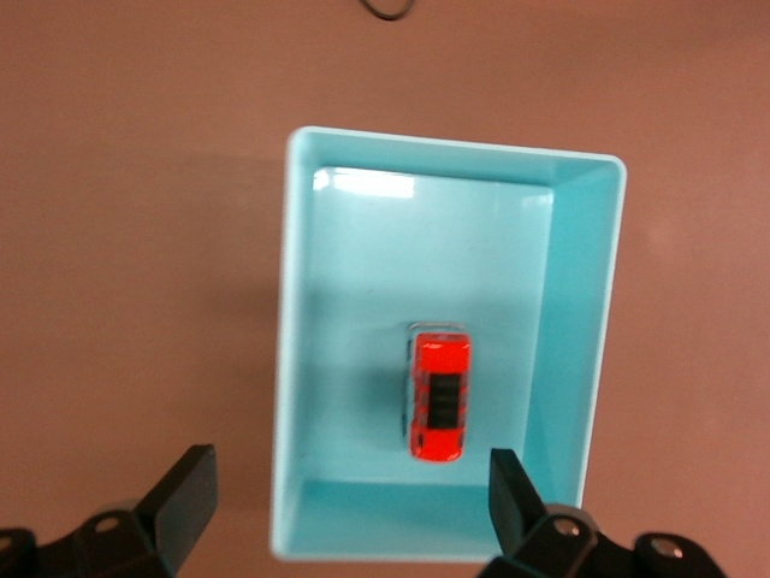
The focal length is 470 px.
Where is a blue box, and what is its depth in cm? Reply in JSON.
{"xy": [487, 237], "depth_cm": 44.0}
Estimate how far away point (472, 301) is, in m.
0.446
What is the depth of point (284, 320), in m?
0.330
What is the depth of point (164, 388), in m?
0.424
